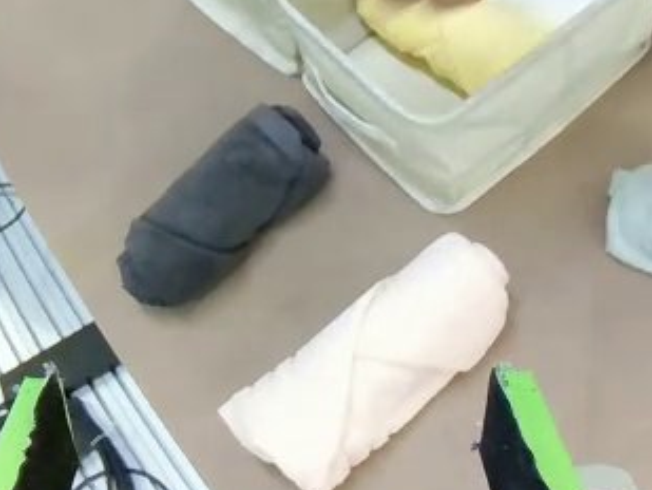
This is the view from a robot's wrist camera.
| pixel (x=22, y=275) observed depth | 90.1 cm |
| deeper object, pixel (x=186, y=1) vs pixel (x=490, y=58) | pixel (x=186, y=1) |
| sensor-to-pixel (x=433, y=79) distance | 71.0 cm |
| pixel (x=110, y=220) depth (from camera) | 72.6 cm |
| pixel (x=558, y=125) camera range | 65.1 cm |
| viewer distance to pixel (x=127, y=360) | 65.6 cm |
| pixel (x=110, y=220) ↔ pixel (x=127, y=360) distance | 14.7 cm |
